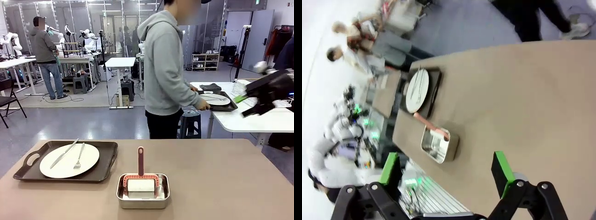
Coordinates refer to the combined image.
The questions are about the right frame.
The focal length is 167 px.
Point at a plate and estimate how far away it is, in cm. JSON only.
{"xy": [413, 95], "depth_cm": 98.9}
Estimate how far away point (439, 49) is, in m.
2.91
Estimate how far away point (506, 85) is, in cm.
50.6
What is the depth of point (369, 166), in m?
2.07
